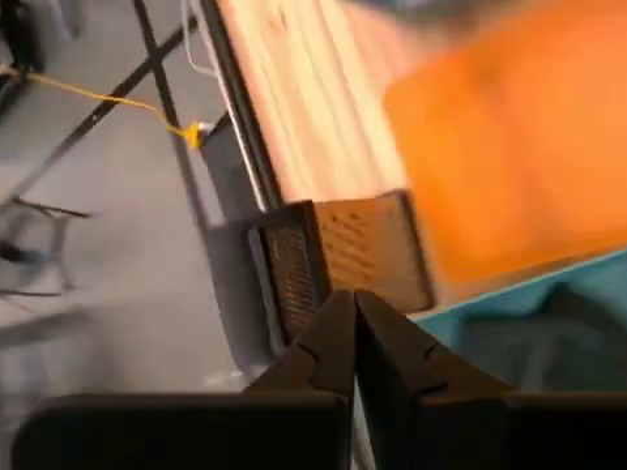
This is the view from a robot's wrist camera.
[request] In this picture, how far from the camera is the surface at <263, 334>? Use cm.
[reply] 25.4 cm
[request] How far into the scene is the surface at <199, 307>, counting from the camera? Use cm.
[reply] 193.8 cm
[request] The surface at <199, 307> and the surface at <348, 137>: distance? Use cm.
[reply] 163.2 cm
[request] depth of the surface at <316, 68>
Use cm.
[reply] 48.6 cm
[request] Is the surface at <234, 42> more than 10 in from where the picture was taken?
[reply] yes
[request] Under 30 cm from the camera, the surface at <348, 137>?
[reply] no
